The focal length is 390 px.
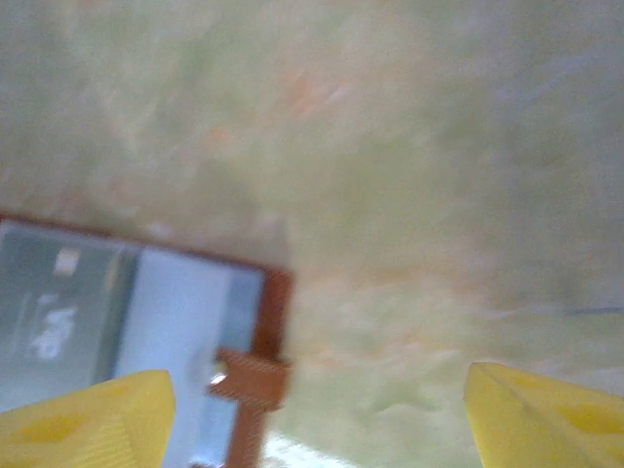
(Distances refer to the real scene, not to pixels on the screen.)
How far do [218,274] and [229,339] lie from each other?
0.102 feet

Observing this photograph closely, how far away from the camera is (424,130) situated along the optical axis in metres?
0.190

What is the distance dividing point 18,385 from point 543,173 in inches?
10.50

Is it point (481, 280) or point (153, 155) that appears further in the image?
point (153, 155)

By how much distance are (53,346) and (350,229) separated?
15.5 centimetres

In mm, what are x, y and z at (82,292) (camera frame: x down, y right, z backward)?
(29, -112, -187)

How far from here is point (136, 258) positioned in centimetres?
18.9

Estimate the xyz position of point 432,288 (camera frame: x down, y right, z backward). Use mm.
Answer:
(25, 56, -181)

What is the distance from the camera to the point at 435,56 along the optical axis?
192mm

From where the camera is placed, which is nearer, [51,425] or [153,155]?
[51,425]

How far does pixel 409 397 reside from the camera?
178 millimetres

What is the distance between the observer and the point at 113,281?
7.41 inches

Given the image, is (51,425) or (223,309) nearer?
(51,425)

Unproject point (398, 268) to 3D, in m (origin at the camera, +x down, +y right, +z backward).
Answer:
(0.016, 0.041, -0.185)

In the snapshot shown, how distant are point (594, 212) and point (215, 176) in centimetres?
18.3

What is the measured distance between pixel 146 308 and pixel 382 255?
0.380 ft

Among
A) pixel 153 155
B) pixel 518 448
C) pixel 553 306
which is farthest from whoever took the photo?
pixel 153 155

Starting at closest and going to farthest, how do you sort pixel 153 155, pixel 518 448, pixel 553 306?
pixel 518 448, pixel 553 306, pixel 153 155

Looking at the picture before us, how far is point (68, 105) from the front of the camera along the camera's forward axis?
0.225m

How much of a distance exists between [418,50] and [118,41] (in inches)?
6.72

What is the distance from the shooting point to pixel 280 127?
20.2 centimetres

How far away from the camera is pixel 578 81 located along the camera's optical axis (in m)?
0.180

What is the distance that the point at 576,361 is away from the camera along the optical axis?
16.8 cm
